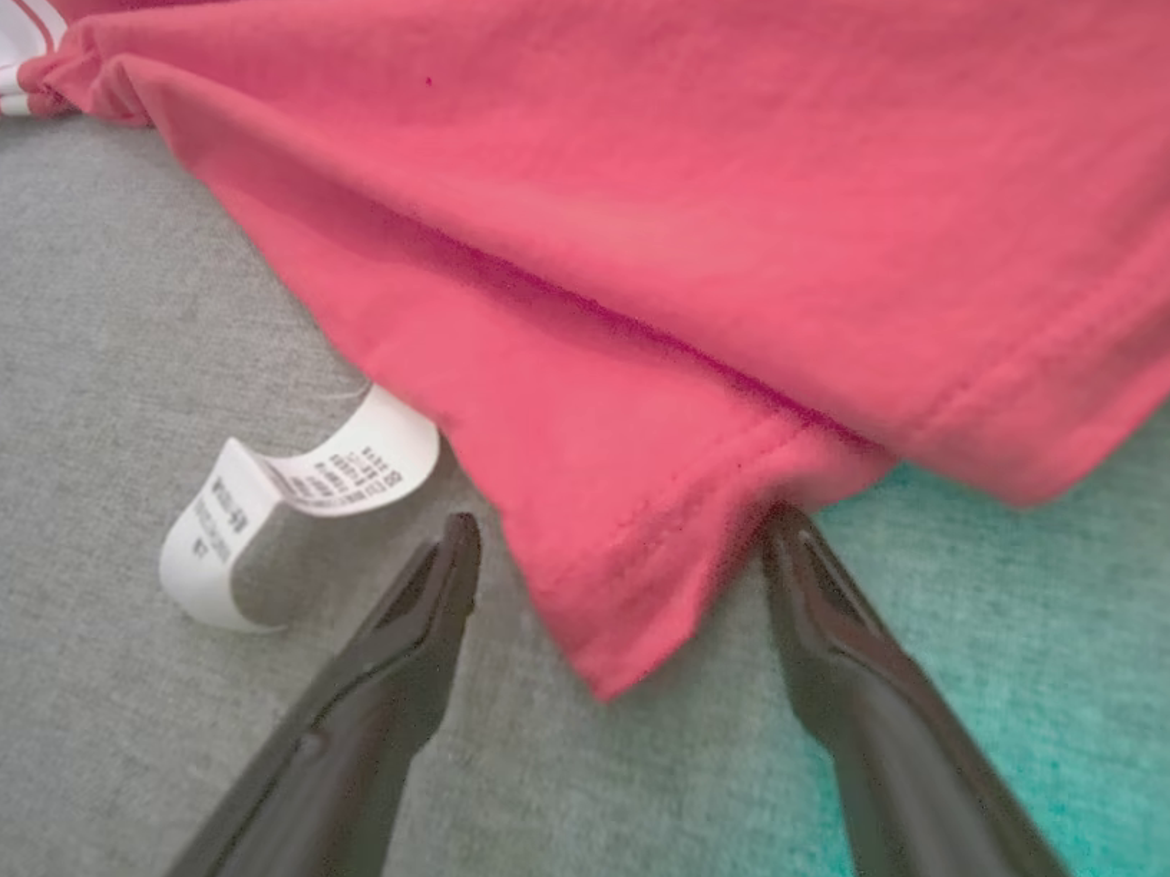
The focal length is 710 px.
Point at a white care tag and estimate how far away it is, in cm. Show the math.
Pixel: (370, 465)
Edge pixels: (181, 607), (390, 394)
Size in pixels = sqrt((390 - 181)^2 + (607 - 394)^2) = 298 px
Real size: about 4.7 cm
Distance from the camera = focal length * real size / size in pixels = 710 * 4.7 / 298 = 11.2 cm
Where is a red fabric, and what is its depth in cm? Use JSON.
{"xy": [772, 195], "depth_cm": 11.1}
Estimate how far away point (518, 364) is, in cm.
11.7
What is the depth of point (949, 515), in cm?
9.6
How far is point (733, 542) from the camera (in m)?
0.098
